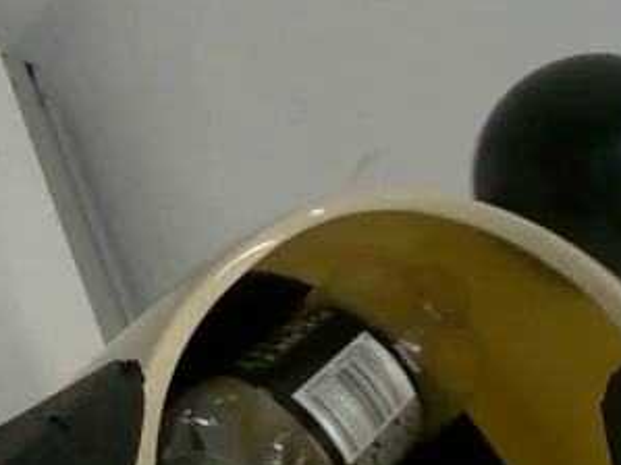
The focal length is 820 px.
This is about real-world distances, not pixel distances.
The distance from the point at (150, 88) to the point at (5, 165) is 151 mm.
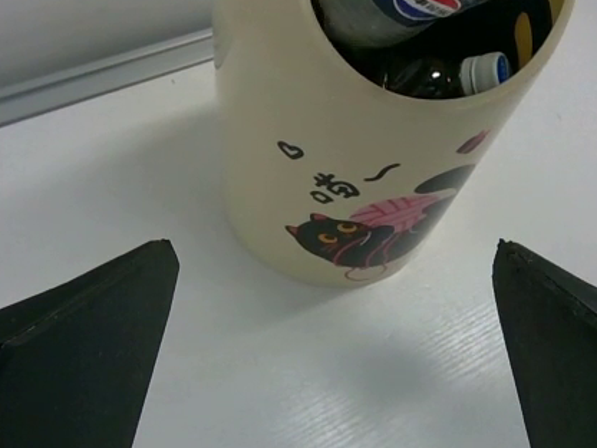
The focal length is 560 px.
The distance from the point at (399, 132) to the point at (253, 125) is 95 mm.
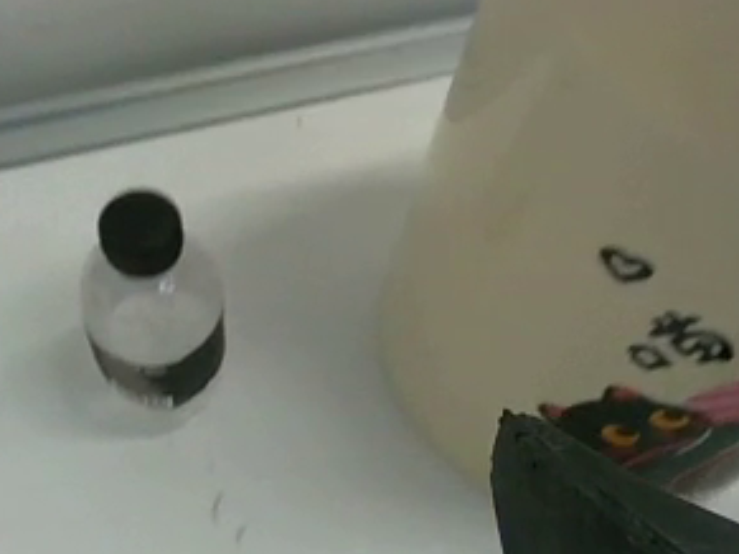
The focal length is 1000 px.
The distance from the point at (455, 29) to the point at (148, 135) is 214 mm.
